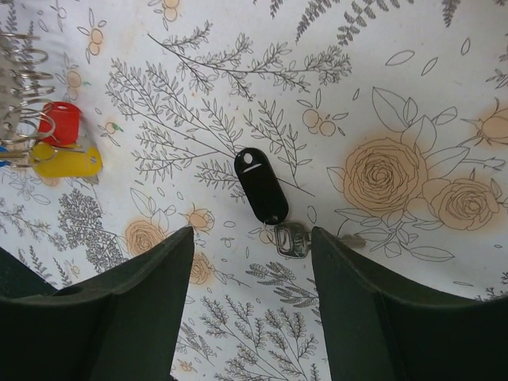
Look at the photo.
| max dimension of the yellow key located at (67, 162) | 5 cm |
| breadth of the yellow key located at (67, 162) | 2 cm |
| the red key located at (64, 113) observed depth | 20 cm |
